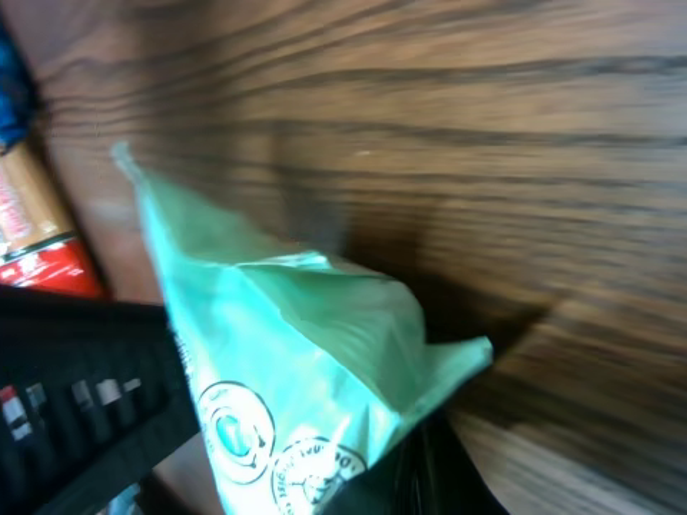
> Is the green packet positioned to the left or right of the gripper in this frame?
Left.
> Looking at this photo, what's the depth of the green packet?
Roughly 2.8 inches.
